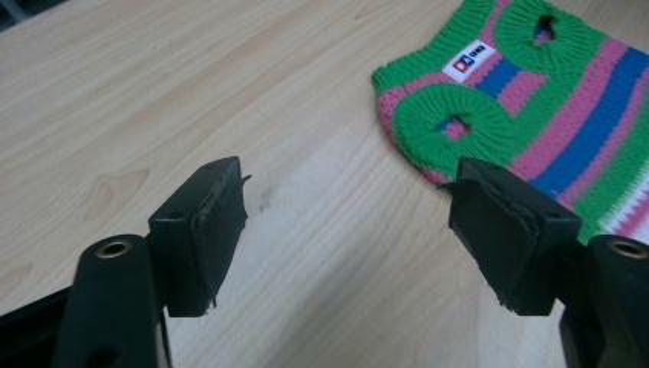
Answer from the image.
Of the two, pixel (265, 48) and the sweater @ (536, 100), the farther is pixel (265, 48).
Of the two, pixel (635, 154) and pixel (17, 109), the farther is pixel (17, 109).
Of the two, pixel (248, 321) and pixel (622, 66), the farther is pixel (622, 66).
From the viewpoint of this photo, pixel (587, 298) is 0.065 m away.
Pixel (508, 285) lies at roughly 0.080 m from the camera.
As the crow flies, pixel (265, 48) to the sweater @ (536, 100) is 0.172 m.
